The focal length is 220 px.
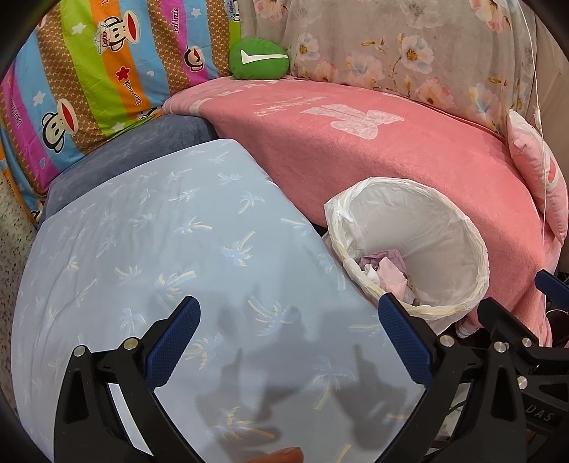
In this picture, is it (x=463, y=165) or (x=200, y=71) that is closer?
(x=463, y=165)

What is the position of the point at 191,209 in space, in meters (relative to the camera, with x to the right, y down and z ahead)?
(-0.153, -0.036, 0.316)

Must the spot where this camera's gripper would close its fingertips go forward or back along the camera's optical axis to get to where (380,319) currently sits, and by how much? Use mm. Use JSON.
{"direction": "back", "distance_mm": 26}

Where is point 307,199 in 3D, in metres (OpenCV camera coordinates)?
(0.045, -0.081, 0.535)

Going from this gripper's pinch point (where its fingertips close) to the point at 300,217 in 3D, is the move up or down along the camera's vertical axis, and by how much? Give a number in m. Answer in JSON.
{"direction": "up", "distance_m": 0.057}

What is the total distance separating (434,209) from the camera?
1.070ft

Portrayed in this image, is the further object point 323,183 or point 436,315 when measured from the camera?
point 323,183

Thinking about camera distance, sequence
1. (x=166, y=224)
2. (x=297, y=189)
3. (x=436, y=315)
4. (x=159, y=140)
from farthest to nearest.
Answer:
1. (x=159, y=140)
2. (x=297, y=189)
3. (x=166, y=224)
4. (x=436, y=315)

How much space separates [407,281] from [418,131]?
15.44 inches

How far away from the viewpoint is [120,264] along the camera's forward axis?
241mm

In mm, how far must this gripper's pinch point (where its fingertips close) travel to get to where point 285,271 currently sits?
110

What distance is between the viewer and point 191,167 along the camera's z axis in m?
0.407

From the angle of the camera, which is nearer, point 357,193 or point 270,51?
point 357,193

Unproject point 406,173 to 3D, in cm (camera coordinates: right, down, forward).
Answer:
(20.9, -10.6, 34.1)

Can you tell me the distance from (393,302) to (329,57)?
1.196 meters

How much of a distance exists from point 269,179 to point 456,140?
1.781 feet

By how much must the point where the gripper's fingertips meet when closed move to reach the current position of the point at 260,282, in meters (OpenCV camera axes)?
(-0.031, 0.018, 0.100)

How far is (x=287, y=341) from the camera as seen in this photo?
0.609 feet

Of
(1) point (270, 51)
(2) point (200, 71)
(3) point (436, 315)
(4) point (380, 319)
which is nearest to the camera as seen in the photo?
(4) point (380, 319)

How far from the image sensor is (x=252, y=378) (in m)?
0.160

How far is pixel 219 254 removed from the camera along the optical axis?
0.256 m

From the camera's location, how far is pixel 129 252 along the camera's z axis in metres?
0.256

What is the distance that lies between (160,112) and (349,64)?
0.970m

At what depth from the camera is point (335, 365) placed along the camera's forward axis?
0.168m

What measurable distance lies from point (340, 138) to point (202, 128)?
0.556m

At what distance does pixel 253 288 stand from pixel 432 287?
34.2 centimetres

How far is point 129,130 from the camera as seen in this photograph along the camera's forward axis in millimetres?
747
